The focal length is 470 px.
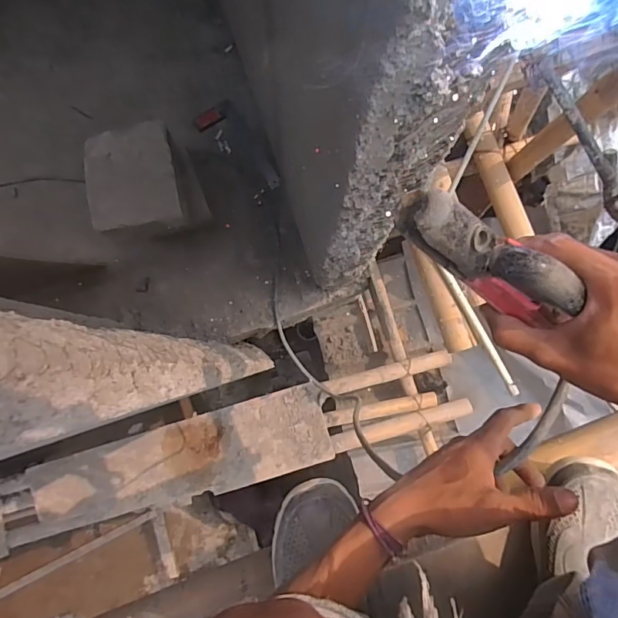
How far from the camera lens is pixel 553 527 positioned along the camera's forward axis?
0.469 metres

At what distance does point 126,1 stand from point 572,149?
1.618m

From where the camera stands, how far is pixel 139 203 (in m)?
1.073

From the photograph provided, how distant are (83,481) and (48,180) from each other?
5.558 feet

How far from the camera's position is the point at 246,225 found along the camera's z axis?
1373 millimetres

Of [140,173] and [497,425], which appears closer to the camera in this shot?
[497,425]

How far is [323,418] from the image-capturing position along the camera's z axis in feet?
8.238

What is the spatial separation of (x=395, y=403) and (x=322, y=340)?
2.148ft

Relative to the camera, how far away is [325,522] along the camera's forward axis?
0.475 m

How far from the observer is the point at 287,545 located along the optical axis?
477 mm

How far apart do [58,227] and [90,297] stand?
26.4cm

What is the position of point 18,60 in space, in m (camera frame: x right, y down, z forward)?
(-0.865, -0.739, 1.401)

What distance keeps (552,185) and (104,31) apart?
1701 millimetres

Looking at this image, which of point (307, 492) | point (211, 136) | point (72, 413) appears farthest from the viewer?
point (211, 136)

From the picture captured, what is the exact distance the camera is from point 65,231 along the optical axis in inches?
52.95

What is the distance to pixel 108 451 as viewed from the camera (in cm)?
240.6

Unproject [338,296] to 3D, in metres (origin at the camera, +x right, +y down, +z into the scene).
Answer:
(0.084, -0.036, 1.339)

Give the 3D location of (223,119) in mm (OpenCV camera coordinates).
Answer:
(-264, -581, 1448)

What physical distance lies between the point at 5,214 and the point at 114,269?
15.12 inches

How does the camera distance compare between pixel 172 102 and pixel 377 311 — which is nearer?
pixel 172 102

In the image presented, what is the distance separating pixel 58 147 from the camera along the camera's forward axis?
141.6 cm

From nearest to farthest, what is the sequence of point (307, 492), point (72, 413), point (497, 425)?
point (72, 413)
point (497, 425)
point (307, 492)
